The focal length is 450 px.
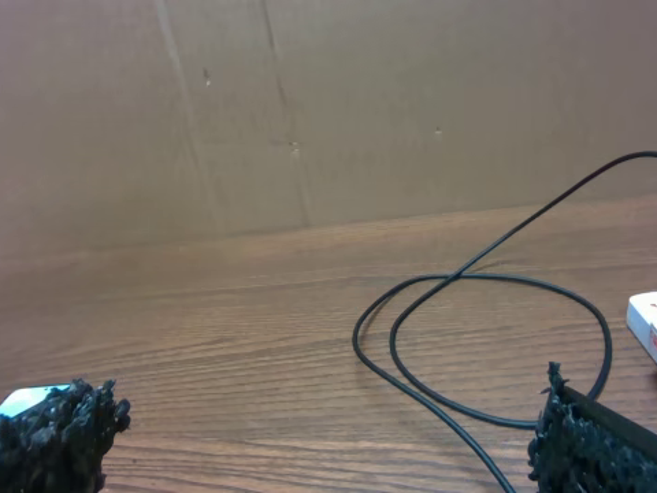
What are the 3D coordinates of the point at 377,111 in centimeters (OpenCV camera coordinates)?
(6.3, -17.6, 57.9)

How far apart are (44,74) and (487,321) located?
67.2 centimetres

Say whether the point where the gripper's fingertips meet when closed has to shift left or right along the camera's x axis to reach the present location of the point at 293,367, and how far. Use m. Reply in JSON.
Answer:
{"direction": "left", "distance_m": 0.030}

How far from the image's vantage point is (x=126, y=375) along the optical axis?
42.0 centimetres

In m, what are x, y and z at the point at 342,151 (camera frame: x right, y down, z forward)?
(0.020, -0.130, 0.609)

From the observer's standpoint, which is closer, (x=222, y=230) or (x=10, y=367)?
(x=10, y=367)

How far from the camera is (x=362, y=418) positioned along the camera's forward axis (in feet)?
1.06

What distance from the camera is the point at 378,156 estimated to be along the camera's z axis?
0.60 metres

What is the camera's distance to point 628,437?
0.07 metres

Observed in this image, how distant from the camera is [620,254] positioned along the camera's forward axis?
452mm

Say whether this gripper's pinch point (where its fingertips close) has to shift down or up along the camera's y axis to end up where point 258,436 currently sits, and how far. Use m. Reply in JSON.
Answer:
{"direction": "down", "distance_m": 0.105}

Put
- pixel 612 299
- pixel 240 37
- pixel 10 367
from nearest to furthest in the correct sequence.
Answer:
pixel 612 299 → pixel 10 367 → pixel 240 37

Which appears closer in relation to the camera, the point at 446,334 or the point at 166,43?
the point at 446,334

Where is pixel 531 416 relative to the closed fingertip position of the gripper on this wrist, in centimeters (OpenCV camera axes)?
(13.8, 8.1, 20.5)

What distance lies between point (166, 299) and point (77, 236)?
12.25 inches

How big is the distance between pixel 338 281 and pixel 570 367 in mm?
249

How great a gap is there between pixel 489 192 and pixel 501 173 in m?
0.03

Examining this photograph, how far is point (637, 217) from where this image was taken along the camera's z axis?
511mm

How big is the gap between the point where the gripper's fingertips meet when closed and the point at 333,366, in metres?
0.29

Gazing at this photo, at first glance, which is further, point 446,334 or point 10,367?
point 10,367

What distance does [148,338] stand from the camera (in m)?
0.47

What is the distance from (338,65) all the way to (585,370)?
43.6 cm

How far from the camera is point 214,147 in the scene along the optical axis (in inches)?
25.07

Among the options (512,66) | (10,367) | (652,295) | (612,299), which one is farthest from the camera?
(512,66)

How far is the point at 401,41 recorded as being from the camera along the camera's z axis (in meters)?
0.54

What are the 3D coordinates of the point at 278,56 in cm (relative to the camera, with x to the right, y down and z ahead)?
(-6.4, -24.4, 57.0)

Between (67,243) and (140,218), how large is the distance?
0.15 meters
